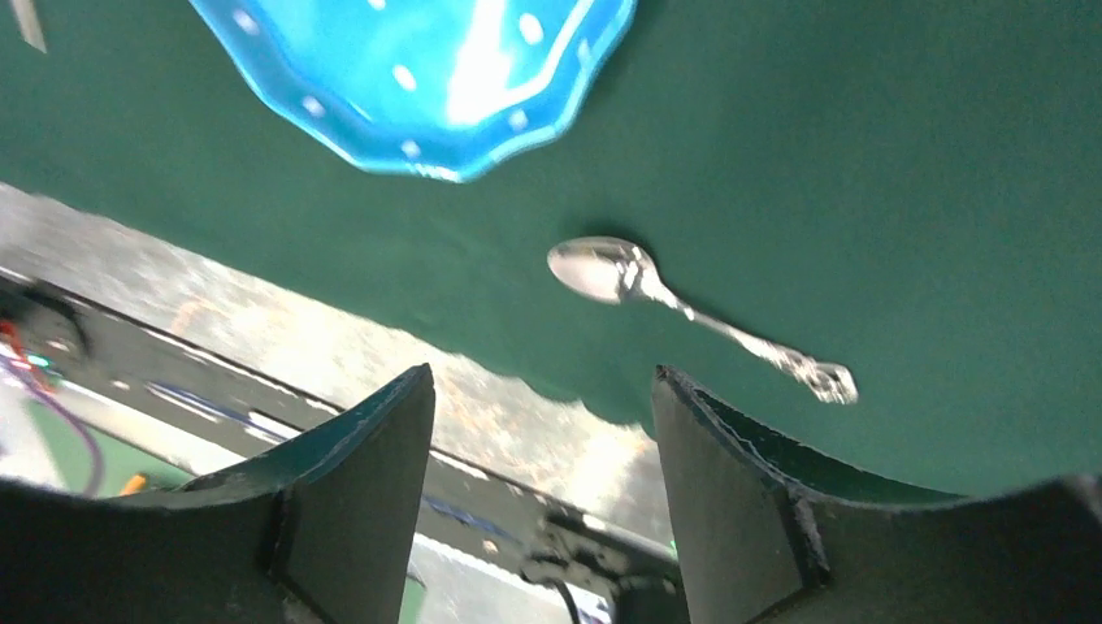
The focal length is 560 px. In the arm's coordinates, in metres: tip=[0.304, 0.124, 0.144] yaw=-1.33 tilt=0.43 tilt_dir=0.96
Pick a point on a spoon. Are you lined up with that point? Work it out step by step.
Spoon: at (606, 269)
Where the gripper would land: (630, 202)
Offset right in the image ≈ -0.006 m
Offset up in the image ≈ -0.028 m
Image right, in the arm's axes = (cos(yaw), sin(yaw)) = (cos(-1.33), sin(-1.33)) = (0.238, -0.971)
Image up, in the arm's axes = (-sin(yaw), cos(yaw)) = (0.971, 0.238)
Move = offset right · image right + offset up · image up = -0.006 · (0.238, -0.971) + (-0.028) · (0.971, 0.238) = (-0.029, -0.001) m
Target = tip + move = (0.304, 0.124) + (-0.029, -0.001) = (0.275, 0.123) m
Length of the move = √((-0.029)² + (-0.001)²) = 0.029 m
Lined up (within 0.02 m)? 0.029 ≥ 0.02, so no
